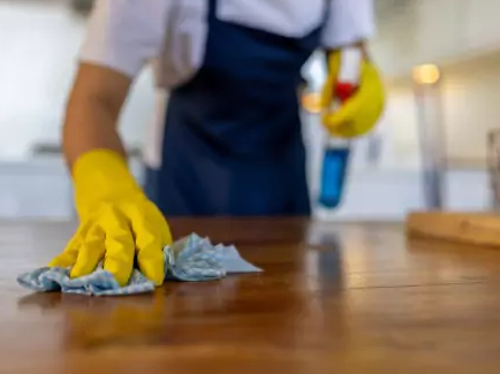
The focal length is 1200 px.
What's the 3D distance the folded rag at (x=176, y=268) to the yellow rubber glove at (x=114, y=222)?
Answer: About 0.3 feet.
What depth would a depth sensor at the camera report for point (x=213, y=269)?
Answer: It's about 4.6 feet away.
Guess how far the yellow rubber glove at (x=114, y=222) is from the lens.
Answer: Around 4.5 feet.
